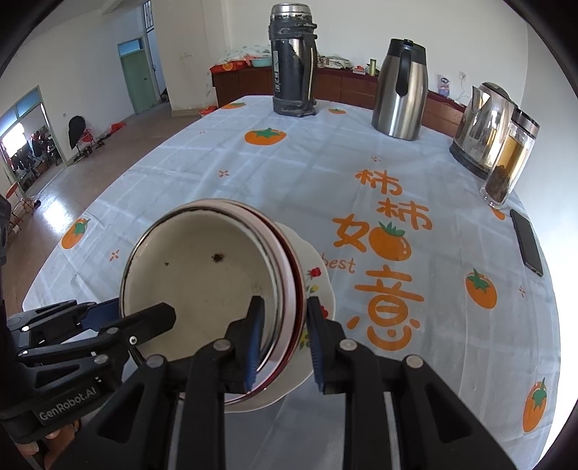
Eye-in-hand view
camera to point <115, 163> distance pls About 87.9 in.
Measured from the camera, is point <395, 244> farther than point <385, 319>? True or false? True
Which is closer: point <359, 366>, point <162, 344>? Point <359, 366> is nearer the lens.
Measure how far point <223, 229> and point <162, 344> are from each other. I'd say 3.5 in.
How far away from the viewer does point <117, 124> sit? Somewhere near 131.8 in.
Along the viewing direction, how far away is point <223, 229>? Looks like 5.5 in.
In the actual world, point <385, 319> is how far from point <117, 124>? That's roughly 224.5 in.
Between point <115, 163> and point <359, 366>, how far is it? approx 133.5 in
